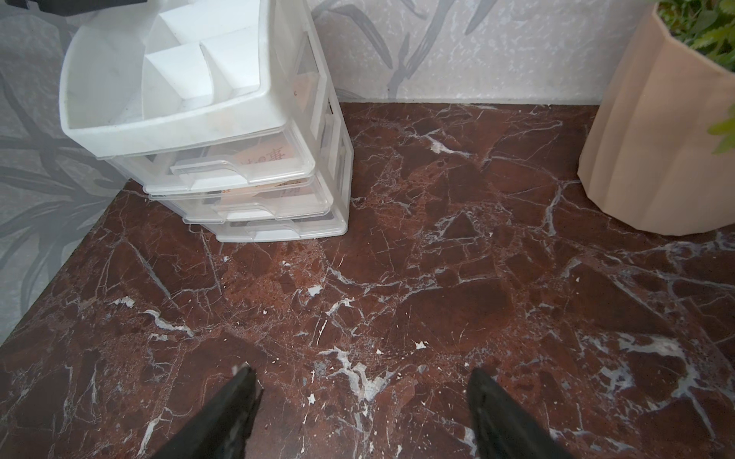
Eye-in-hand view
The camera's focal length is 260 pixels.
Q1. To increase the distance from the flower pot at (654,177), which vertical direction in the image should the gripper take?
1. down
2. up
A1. 1. down

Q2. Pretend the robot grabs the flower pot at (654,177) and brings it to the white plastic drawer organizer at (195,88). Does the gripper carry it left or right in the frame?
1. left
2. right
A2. 1. left

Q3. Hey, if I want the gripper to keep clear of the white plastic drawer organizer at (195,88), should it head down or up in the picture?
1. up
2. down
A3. 2. down

